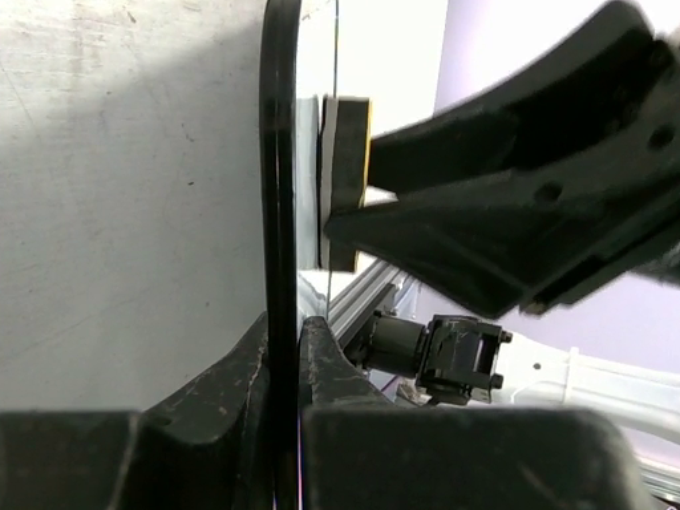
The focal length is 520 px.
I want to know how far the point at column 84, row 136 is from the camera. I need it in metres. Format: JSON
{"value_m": 0.174}
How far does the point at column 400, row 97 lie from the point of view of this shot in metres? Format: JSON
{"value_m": 0.545}
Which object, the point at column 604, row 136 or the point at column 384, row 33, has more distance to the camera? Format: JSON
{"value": "point at column 384, row 33"}
